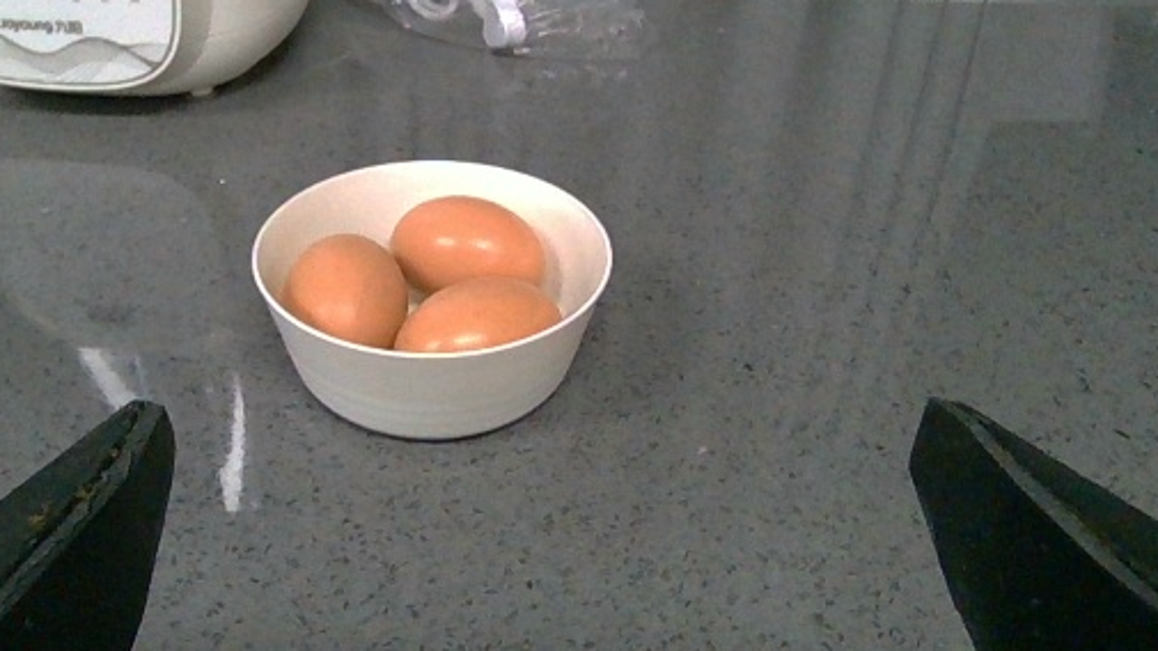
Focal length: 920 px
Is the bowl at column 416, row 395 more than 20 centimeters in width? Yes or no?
No
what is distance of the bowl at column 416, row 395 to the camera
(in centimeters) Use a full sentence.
From the viewpoint of this photo, the bowl at column 416, row 395 is 26.8 centimeters away.
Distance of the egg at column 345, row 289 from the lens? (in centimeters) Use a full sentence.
From where the picture was taken, the egg at column 345, row 289 is about 29.4 centimeters away.
